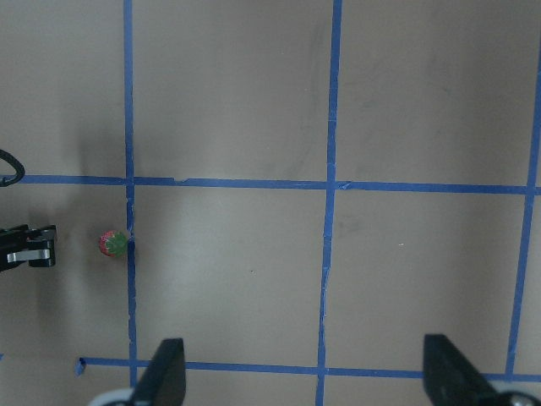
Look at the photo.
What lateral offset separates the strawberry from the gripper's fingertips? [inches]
left by 7.9 in
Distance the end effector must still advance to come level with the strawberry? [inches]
11.6 in
